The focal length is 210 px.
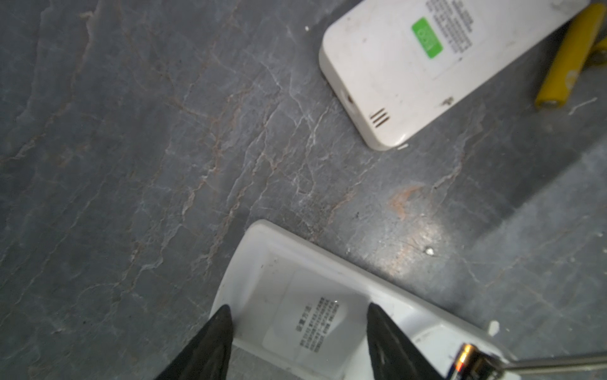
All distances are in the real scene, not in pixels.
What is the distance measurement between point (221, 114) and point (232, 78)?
0.057 ft

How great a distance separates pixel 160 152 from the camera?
0.107m

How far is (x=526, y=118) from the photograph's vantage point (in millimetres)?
106

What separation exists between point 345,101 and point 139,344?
6.23 inches

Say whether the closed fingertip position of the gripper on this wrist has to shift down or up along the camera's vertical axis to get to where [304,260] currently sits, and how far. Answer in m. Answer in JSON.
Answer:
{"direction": "up", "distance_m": 0.023}

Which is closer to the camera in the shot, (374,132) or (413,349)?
(413,349)

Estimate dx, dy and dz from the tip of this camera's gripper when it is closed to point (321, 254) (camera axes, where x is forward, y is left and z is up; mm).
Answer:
(3, -10, 25)

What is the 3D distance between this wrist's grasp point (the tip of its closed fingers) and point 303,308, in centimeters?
0.3

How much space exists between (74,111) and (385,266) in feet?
0.569

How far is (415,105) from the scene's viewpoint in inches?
3.49

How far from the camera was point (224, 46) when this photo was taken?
103 millimetres

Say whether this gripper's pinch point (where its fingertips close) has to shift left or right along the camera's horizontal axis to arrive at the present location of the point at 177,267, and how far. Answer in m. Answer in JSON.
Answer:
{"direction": "left", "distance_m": 0.064}

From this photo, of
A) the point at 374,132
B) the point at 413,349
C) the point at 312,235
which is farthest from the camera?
the point at 312,235

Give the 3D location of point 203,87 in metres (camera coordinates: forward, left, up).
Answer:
(0.105, 0.048, 0.049)

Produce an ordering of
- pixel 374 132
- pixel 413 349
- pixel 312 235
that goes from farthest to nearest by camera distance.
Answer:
pixel 312 235, pixel 374 132, pixel 413 349

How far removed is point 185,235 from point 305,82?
0.095 meters

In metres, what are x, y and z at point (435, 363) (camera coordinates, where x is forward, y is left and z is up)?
(0.096, -0.061, -0.072)

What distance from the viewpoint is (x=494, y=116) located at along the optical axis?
106 mm

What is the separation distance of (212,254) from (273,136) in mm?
65

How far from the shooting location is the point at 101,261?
11.1 cm

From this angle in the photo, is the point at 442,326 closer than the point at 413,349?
No

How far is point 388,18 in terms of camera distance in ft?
0.282

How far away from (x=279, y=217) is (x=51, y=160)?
11.8 centimetres

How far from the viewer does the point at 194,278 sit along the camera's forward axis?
111mm

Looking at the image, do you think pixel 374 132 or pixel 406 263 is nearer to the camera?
pixel 374 132

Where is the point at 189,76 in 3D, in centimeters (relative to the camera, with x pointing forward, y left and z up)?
(10.4, 5.5, 5.4)

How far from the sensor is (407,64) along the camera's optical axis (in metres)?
0.087
